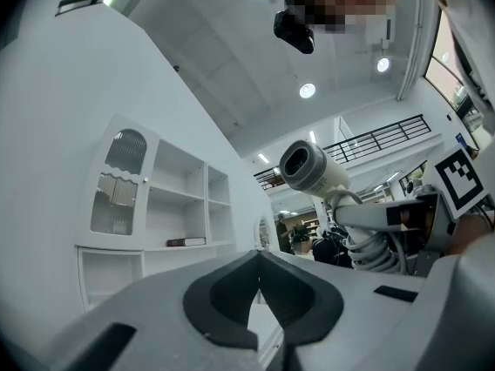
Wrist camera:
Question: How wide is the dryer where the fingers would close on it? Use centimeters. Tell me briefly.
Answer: Close to 9.0 cm.

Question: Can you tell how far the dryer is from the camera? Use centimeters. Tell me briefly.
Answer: That's 16.0 cm.

